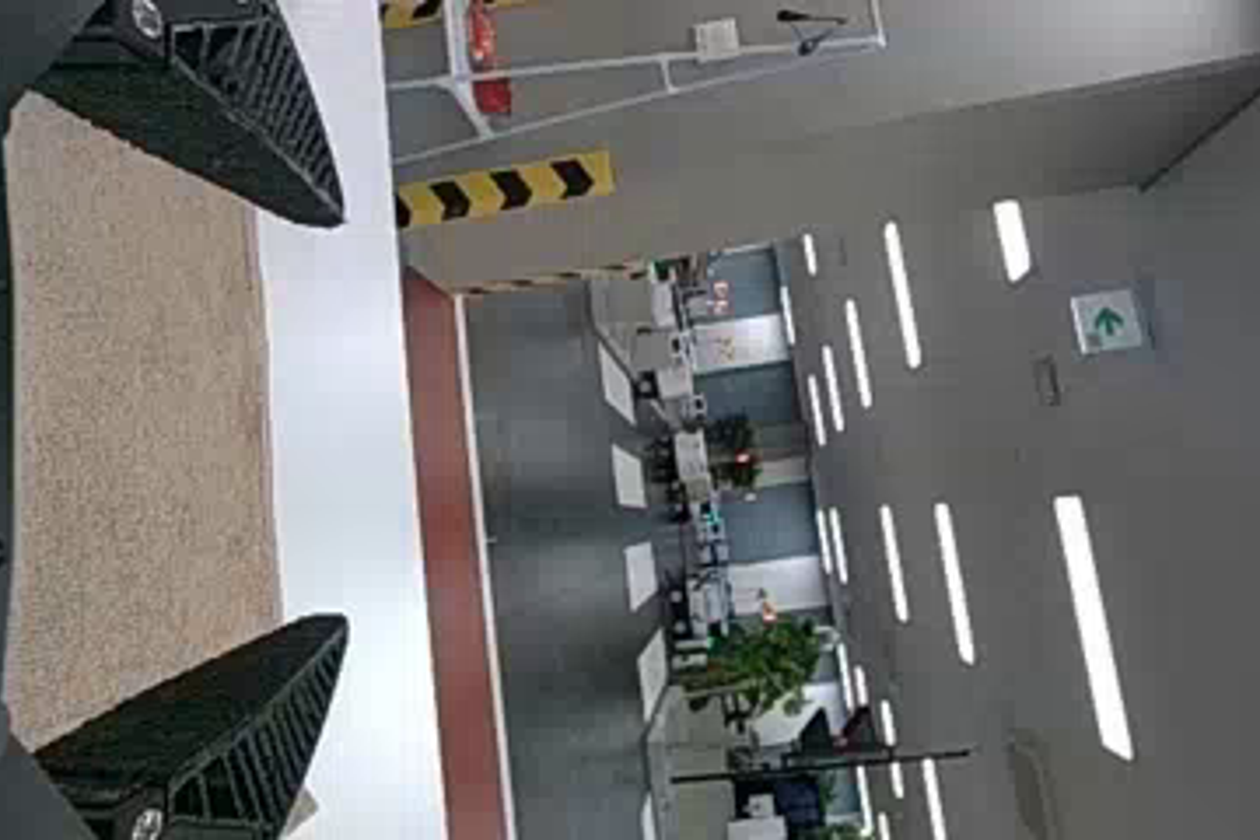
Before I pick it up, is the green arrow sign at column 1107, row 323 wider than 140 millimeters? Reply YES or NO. YES
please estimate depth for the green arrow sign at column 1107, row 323 approximately 287.5 centimeters
